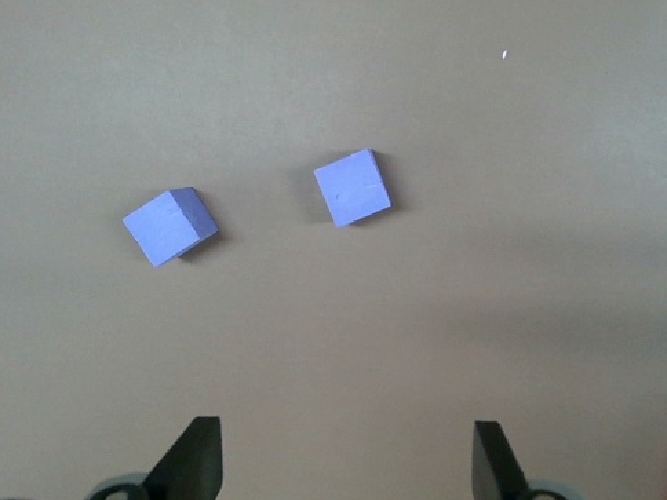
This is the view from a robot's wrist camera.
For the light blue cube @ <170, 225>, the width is 8 cm.
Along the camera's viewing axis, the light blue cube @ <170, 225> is 54 cm out.
